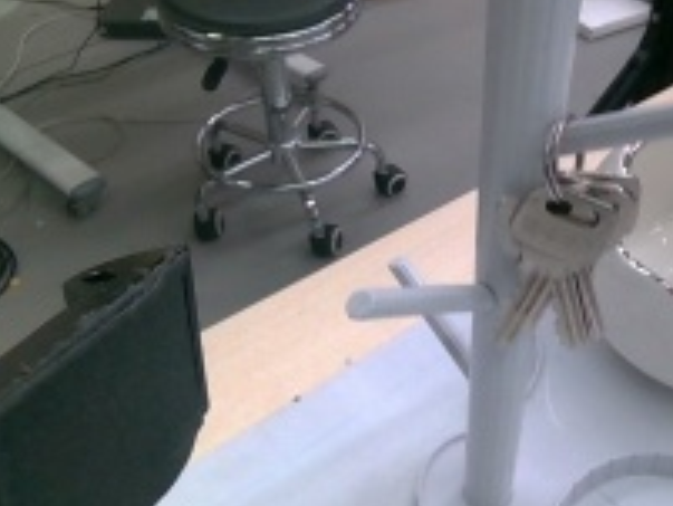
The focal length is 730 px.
Any keys in view? Reply YES or NO.

YES

Please give distance of the white stand at 527,172 from the surface at 369,266. In cm, please.

The vector from the white stand at 527,172 to the surface at 369,266 has a length of 27.0 centimetres.

Guess how far the surface at 125,303 is from the lens. In cm, please.

The range from the camera to the surface at 125,303 is 7.8 centimetres.

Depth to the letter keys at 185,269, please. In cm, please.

I can't find the letter keys in this picture.

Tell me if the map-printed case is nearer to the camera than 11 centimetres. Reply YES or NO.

I don't see a map-printed case.

